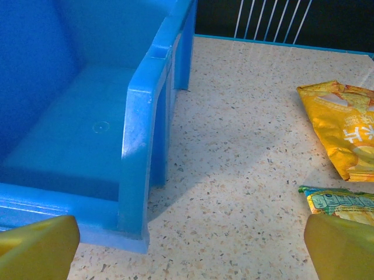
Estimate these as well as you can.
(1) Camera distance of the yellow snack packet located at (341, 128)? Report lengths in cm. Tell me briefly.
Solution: It's roughly 22.5 cm from the lens.
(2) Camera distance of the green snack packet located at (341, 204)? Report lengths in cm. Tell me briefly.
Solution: It's roughly 16.5 cm from the lens.
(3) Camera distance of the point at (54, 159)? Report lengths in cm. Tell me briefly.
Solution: It's roughly 19.4 cm from the lens.
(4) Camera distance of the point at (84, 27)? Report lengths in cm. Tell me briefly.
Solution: It's roughly 25.6 cm from the lens.
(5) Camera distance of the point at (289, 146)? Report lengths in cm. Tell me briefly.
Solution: It's roughly 22.9 cm from the lens.
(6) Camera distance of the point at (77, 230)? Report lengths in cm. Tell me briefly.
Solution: It's roughly 9.3 cm from the lens.
